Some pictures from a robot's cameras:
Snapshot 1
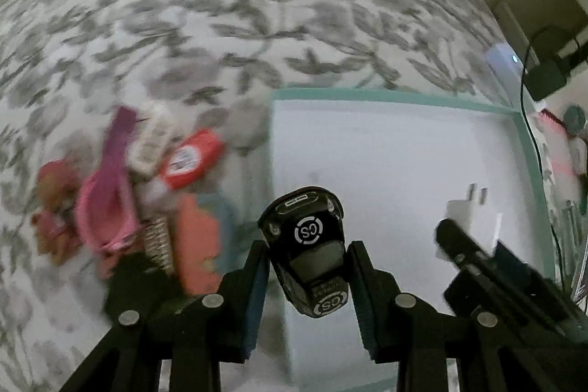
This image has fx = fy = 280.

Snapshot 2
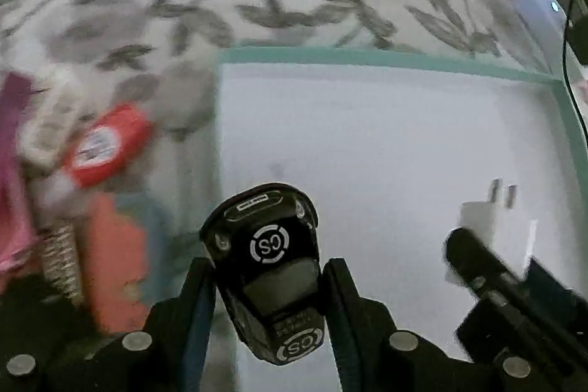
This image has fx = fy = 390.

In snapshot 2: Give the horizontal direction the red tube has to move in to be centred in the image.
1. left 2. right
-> 2
